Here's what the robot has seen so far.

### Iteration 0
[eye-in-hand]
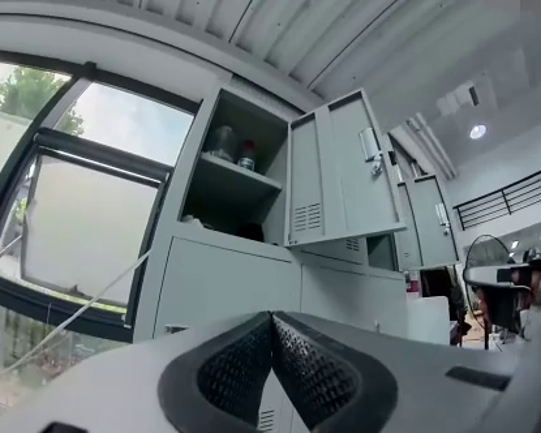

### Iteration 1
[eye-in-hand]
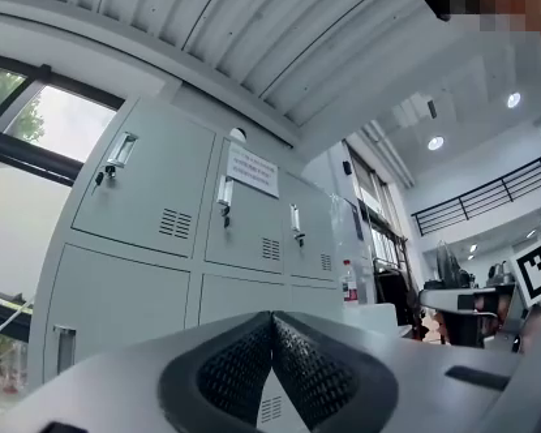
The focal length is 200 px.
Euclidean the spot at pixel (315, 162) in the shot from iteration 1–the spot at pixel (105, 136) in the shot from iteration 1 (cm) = 202.1
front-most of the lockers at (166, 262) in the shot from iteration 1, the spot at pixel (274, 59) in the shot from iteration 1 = lockers at (166, 262) in the shot from iteration 1
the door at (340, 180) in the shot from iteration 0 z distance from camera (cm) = 43.0
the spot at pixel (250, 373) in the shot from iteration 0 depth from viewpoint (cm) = 7.8
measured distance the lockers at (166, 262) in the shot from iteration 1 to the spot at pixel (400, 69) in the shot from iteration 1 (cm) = 178.8
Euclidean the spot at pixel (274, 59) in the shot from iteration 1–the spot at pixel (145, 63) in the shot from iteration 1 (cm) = 93.4
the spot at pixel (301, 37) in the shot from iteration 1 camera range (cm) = 110.6
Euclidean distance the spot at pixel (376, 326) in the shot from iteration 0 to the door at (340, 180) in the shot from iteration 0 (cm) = 48.0
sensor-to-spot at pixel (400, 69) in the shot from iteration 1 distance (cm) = 107.9
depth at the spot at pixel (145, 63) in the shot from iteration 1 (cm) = 100.7
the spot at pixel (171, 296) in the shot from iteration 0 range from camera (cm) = 29.1
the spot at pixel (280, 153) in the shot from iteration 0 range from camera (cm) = 66.0
